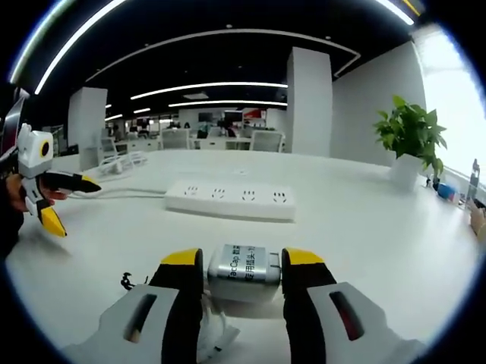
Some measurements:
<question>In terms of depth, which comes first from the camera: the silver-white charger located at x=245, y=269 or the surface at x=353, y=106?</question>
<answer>Pretty sure it's the silver-white charger located at x=245, y=269.</answer>
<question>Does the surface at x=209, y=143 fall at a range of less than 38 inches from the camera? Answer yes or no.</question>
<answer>no</answer>
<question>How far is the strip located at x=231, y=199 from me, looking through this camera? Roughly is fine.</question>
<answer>The strip located at x=231, y=199 sits about 9 inches away.</answer>
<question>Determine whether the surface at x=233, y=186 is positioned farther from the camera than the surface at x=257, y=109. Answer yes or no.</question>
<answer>no</answer>
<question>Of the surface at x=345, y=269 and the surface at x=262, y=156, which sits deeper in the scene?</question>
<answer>The surface at x=262, y=156 lies farther out.</answer>
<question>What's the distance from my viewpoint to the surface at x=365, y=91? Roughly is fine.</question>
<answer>Approximately 73 inches.</answer>
